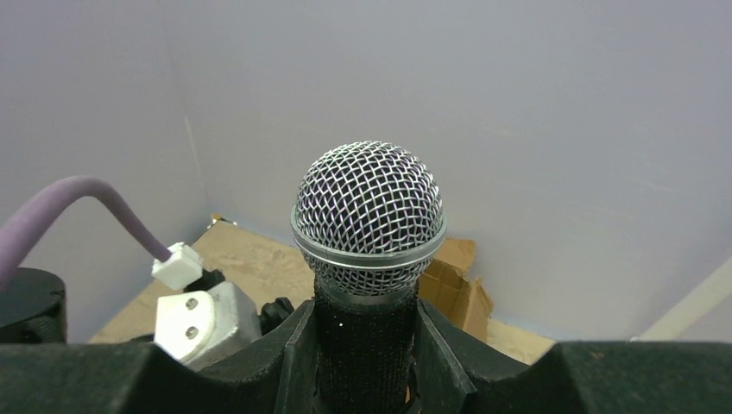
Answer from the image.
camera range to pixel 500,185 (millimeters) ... 479
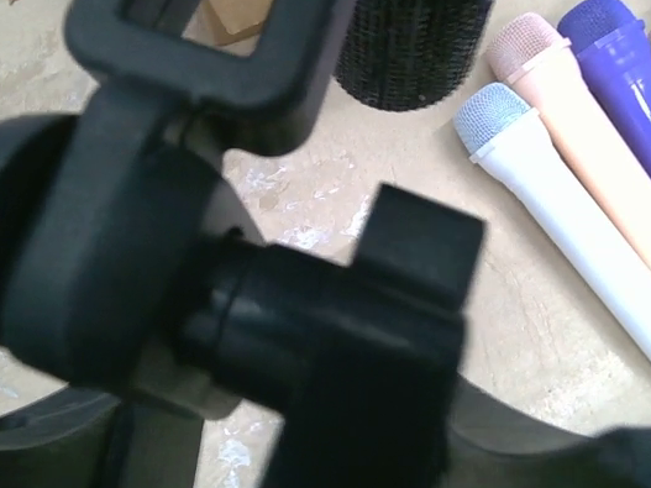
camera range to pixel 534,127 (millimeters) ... 322
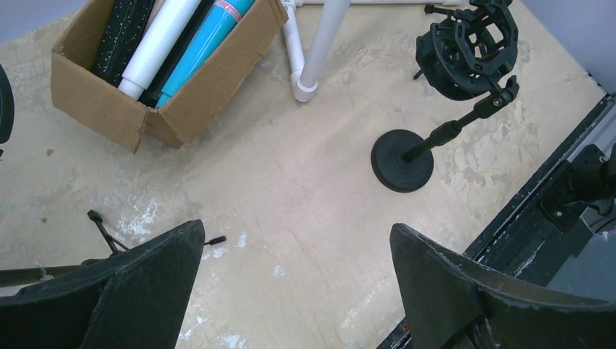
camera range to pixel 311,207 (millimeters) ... 492
